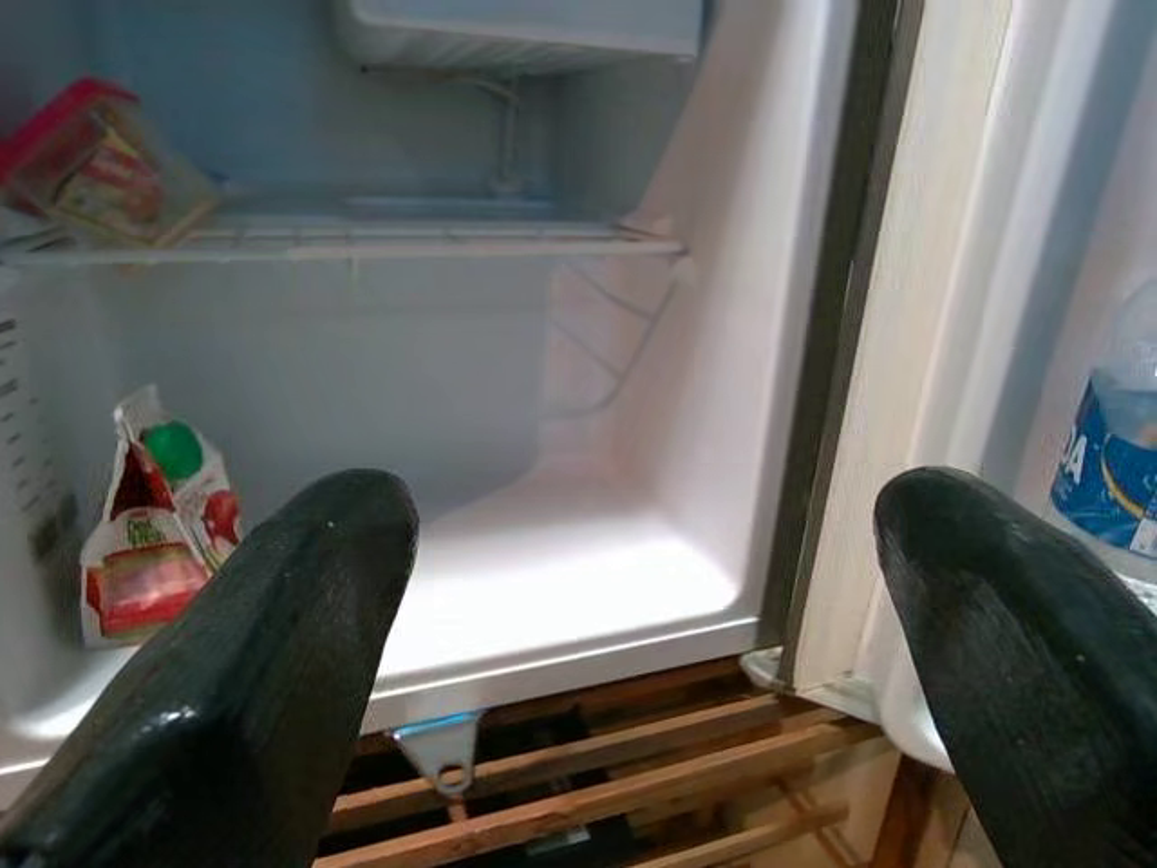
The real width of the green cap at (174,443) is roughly 2.2 cm.
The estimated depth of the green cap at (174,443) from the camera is 34.9 cm.
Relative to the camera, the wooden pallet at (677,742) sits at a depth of 35.6 cm.
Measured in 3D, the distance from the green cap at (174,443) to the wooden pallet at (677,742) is 28.2 cm.
